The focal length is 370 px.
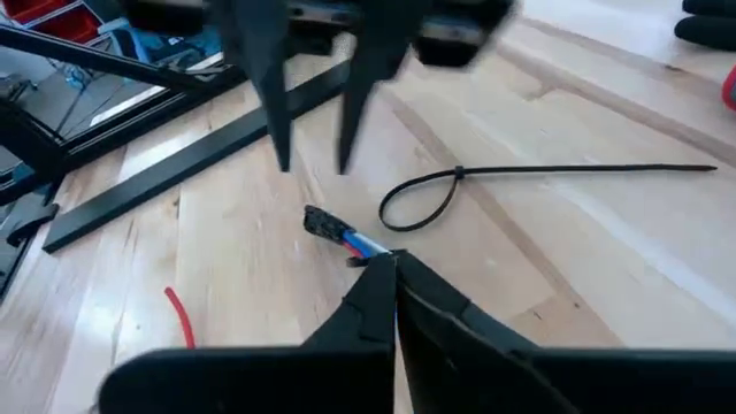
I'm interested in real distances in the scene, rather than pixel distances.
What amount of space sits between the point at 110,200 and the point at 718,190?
0.499m

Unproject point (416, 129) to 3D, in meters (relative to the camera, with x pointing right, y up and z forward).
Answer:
(0.043, 0.064, 0.313)

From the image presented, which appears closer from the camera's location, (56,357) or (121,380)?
(121,380)

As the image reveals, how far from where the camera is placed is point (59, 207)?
0.441 m

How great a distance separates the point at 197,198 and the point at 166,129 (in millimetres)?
201

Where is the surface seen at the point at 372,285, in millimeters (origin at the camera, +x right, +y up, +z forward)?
(1, -17, 78)

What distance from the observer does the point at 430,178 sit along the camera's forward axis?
0.267 metres

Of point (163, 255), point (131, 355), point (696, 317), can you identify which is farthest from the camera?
point (163, 255)

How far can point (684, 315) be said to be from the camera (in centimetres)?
16.0

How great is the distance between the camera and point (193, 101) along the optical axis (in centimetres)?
51.0

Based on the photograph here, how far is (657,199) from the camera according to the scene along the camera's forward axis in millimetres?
200

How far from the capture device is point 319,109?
392 millimetres

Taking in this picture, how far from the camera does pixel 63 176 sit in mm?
507

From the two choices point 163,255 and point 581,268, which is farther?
point 163,255

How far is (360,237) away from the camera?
0.242 metres

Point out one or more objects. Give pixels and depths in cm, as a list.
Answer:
- black ziptie [519, 169]: 24.5 cm

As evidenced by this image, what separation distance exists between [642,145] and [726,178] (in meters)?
0.044

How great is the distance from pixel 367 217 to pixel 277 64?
130 millimetres
